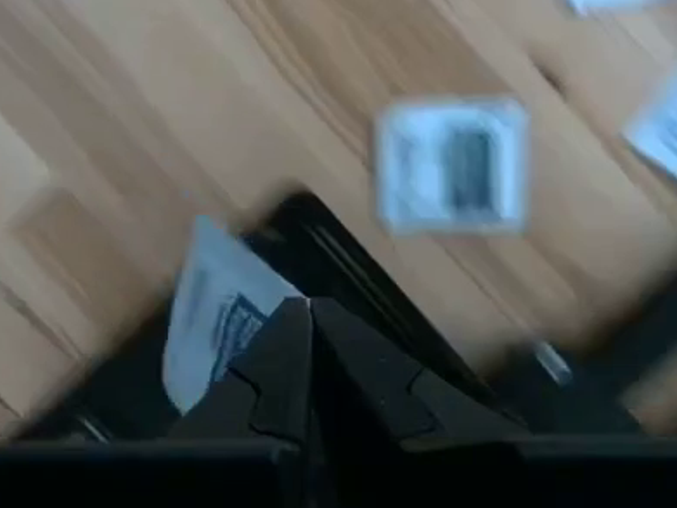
(1) the white antiseptic packet seen at (452,143), width
A: 2.9 cm
B: 5.8 cm
C: 11.3 cm
Solution: B
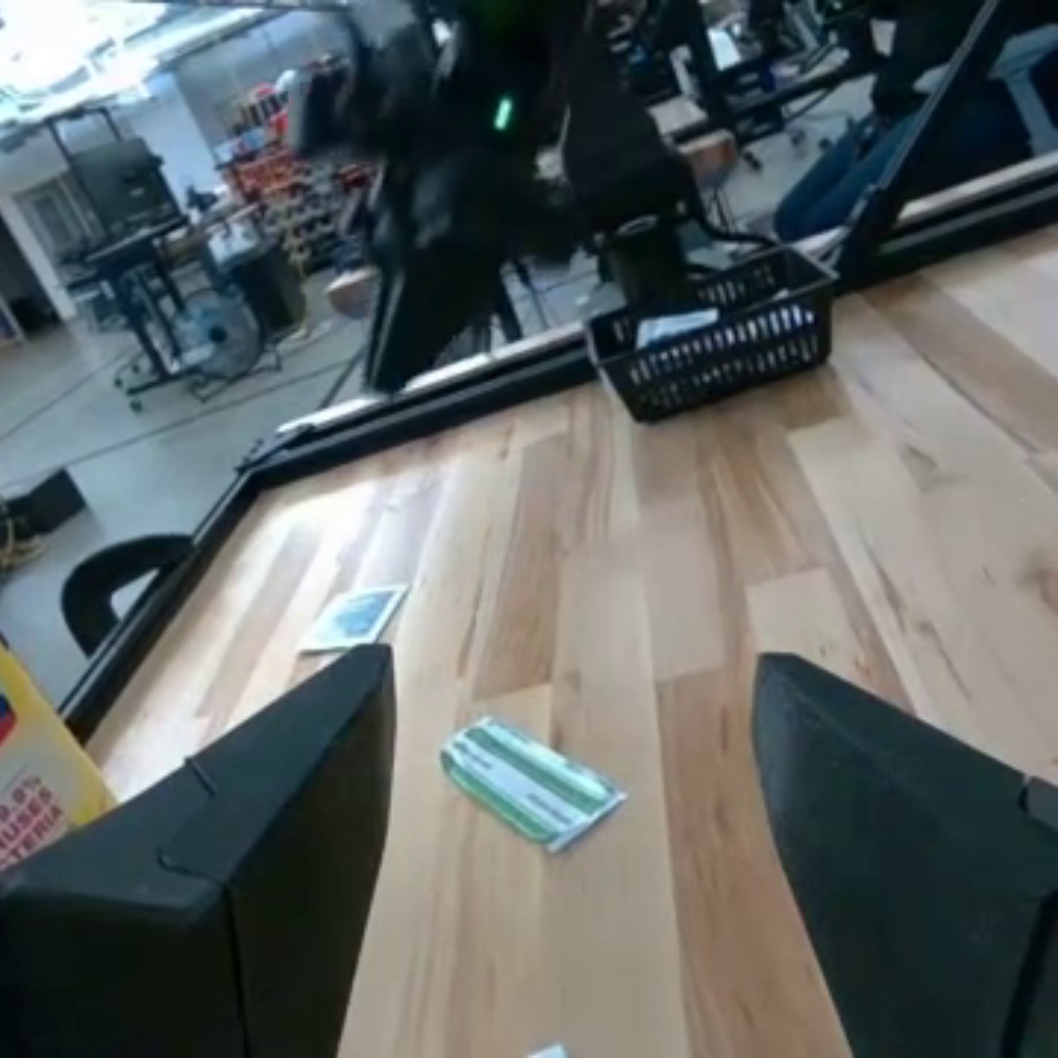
(2) the basket seen at (765,342), width
A: 30.5 cm
B: 15.3 cm
Solution: B
